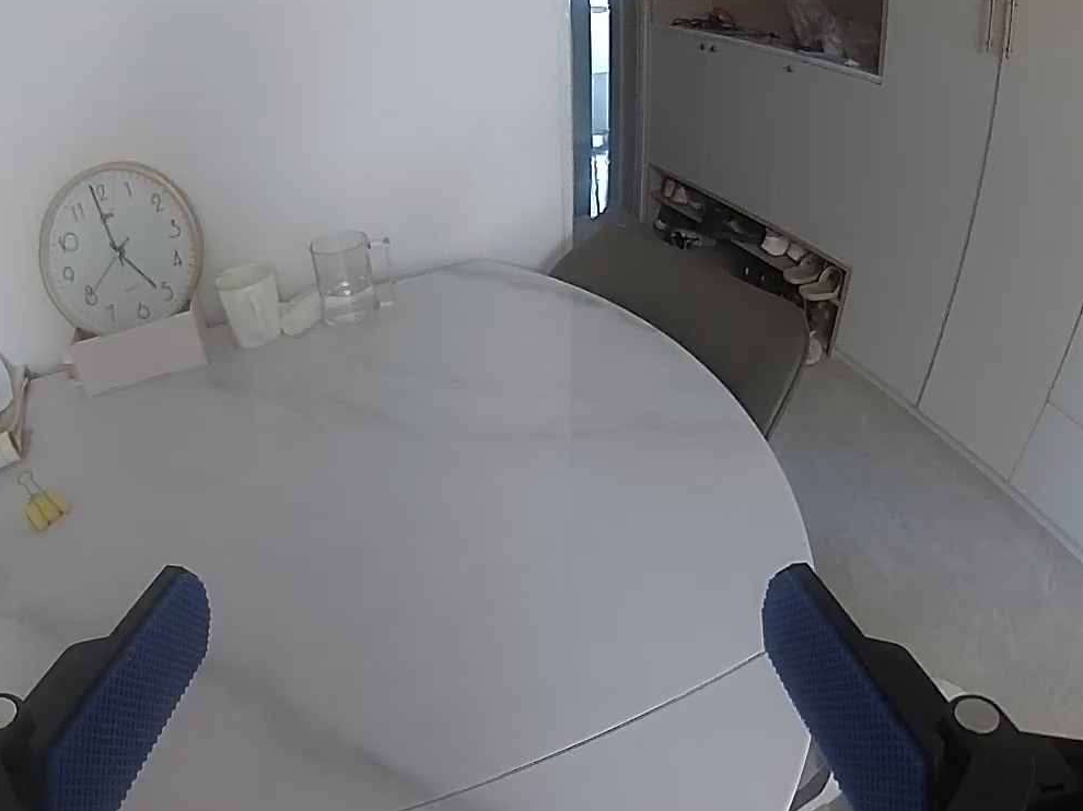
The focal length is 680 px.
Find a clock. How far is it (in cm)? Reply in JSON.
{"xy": [124, 247], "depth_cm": 82.8}
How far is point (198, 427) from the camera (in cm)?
77.0
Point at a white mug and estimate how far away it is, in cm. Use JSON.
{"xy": [245, 288], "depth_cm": 85.7}
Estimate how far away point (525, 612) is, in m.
0.545
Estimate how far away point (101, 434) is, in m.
0.769
